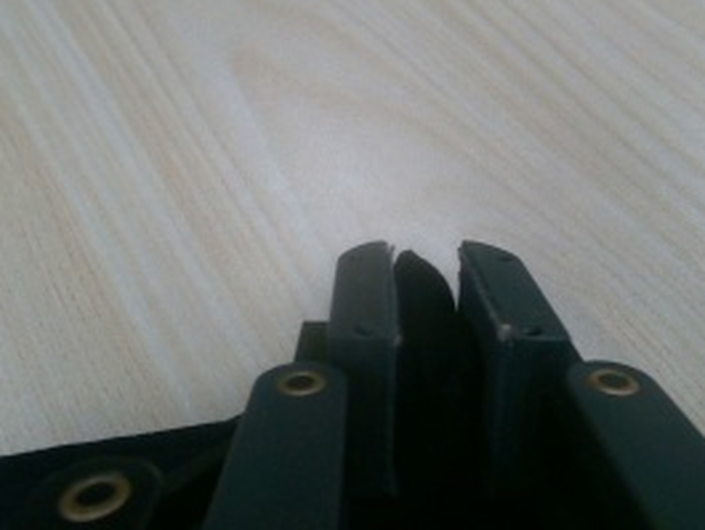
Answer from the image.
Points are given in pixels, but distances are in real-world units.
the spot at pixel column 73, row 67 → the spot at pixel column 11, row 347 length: 7.3 centimeters
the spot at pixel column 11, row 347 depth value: 12.0 centimeters
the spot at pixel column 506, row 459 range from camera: 7.8 centimeters
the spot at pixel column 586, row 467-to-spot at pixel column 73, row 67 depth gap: 8.6 centimeters
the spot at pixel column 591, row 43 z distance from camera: 14.4 centimeters
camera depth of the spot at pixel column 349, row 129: 13.7 centimeters
